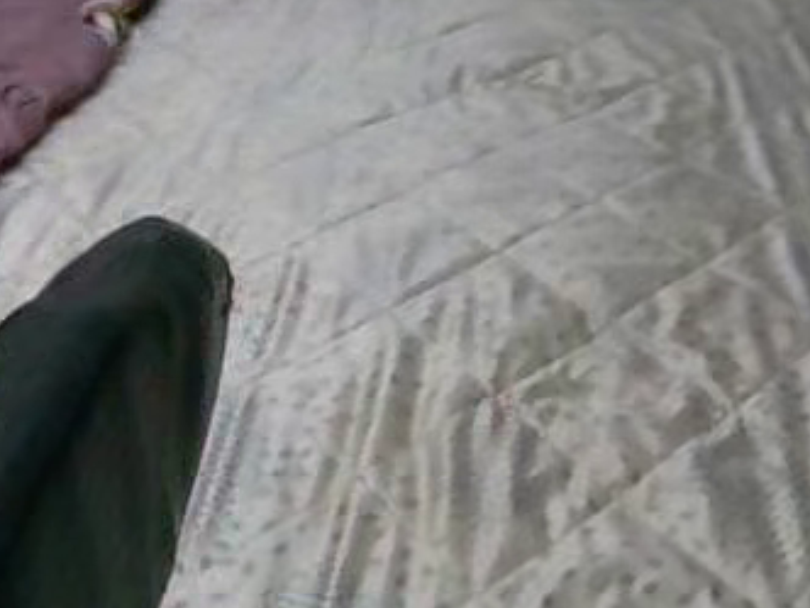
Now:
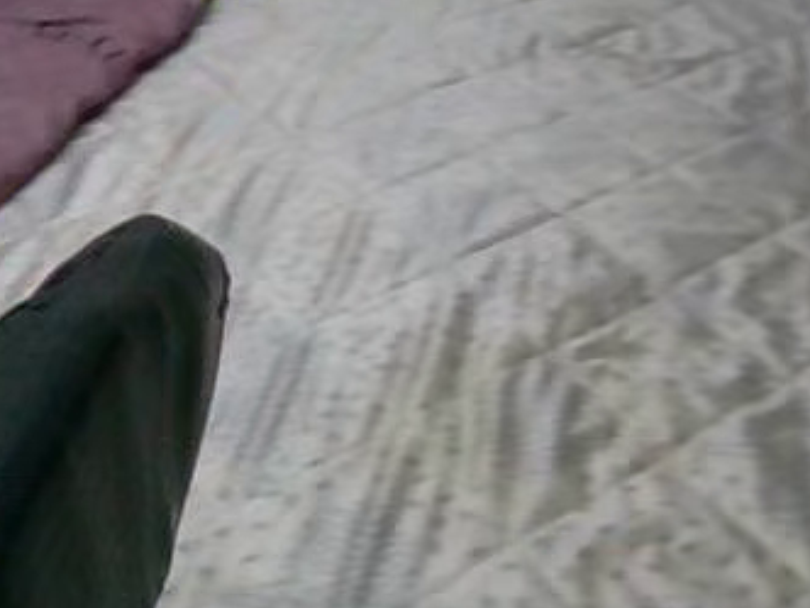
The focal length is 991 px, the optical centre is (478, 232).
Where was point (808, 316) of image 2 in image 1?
[746, 344]
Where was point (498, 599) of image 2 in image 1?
out of view
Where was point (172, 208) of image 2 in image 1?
hidden
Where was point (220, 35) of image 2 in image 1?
[137, 77]
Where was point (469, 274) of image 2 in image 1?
[412, 319]
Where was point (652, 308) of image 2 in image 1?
[596, 344]
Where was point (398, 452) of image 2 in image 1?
[355, 509]
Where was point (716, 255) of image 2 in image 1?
[653, 286]
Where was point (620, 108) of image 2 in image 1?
[549, 141]
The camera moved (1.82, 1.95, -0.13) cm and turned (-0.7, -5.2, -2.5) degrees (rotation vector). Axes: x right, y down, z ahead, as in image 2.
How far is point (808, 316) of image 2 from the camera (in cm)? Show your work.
In image 1: (746, 344)
Lens distortion: small
Corrected for the turn = (746, 344) rotated by (0.7, 5.2, 2.5) degrees = (840, 349)
Parallax in y = 349 - 316 = 33 px
Pixels from centre = 349 - 232 = 117 px
Depth = (focal length × move down - pixels from centre × move ahead) / parallax = (991 × 1.95 - 117 × (-0.13)) / 33 = (1932.45 - (-15.21)) / 33 = 1947.66 / 33 = 59.0 cm
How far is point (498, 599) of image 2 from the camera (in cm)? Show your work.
In image 1: out of view, so can't triangulate
Depth ≈ 44.4 cm
